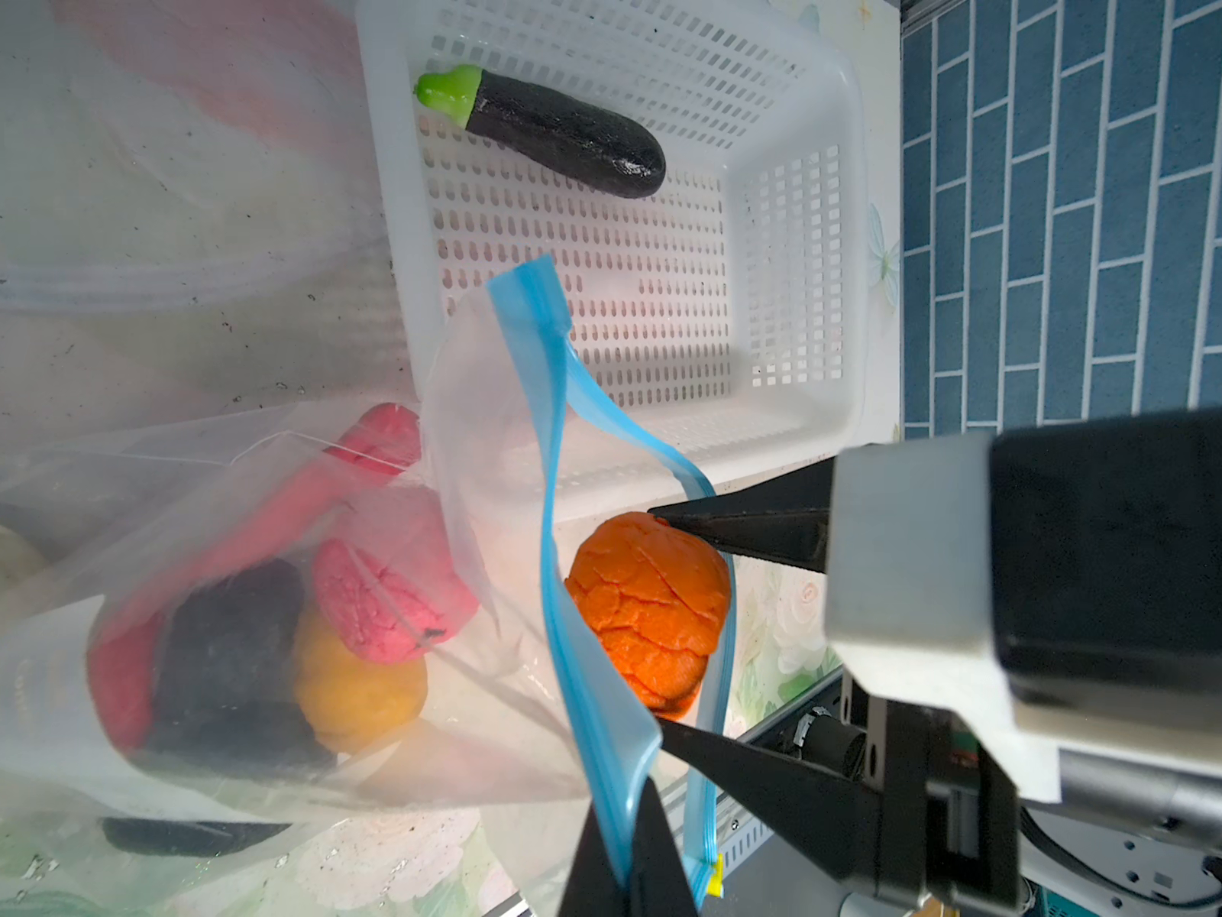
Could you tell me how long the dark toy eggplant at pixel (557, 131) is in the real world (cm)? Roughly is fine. 16 cm or so.
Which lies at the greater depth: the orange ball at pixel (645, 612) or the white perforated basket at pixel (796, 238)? The white perforated basket, I'd say.
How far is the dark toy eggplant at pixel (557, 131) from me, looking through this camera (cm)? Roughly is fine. Around 31 cm.
